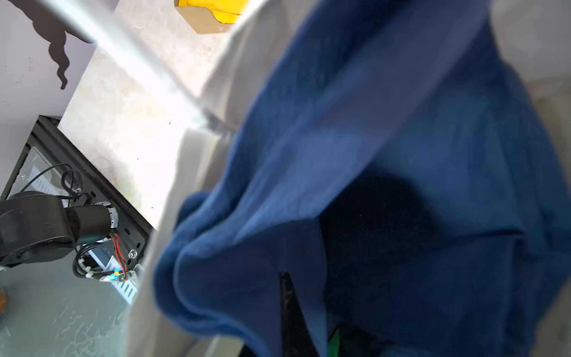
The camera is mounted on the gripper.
depth of pixel x=62, y=53
In centimetres, please. Number only. 44.7
Please tell me the depth of pixel x=76, y=194 as seen from the camera. In centimetres, please. Number only. 39.7
Now find how far pixel x=113, y=301 is from pixel x=62, y=53. In centimetres, please. Number only. 51.1
Give the 3D distance separating pixel x=105, y=134 and pixel x=76, y=194. In centimetres, please. Number only. 12.5
